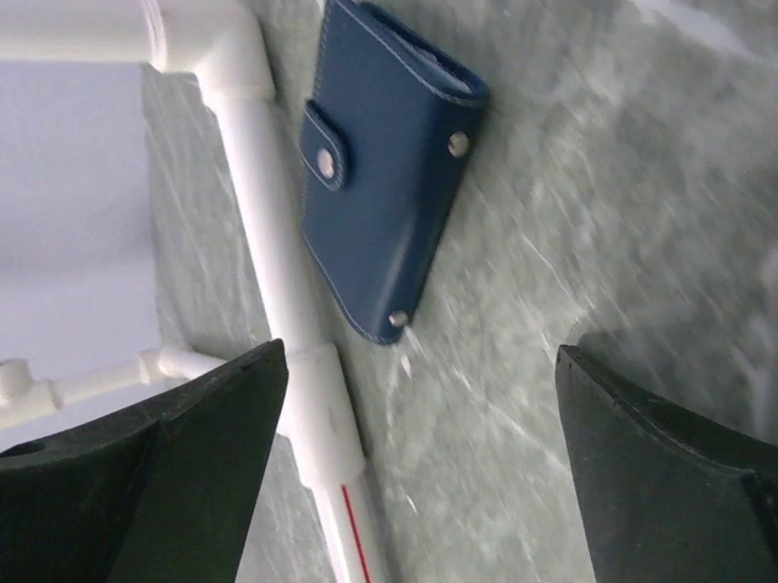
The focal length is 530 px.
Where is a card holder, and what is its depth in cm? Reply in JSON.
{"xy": [393, 118], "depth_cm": 16.1}
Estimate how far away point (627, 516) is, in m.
0.09
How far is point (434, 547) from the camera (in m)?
0.24
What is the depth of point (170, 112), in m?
0.41
